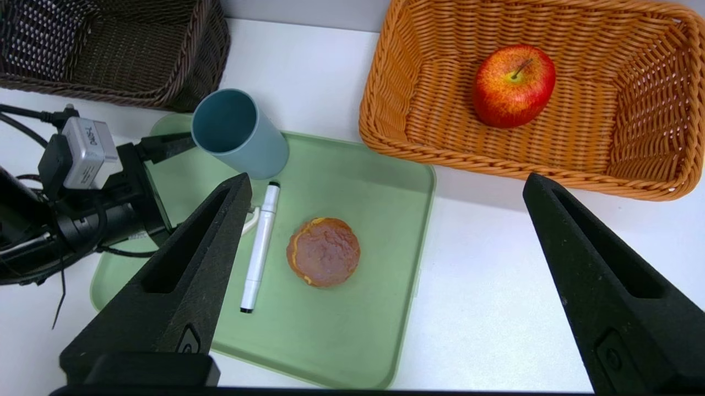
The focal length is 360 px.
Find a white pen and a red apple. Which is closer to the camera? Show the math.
White pen: pixel (265, 221), depth ≈ 42.1 cm
Red apple: pixel (515, 80), depth ≈ 34.7 cm
Depths: 34.7 < 42.1
Closer to the camera: red apple
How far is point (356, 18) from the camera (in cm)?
46.7
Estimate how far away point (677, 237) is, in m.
0.36
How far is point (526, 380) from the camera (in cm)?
35.0
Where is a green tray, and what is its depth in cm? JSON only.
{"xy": [321, 334], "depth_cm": 38.9}
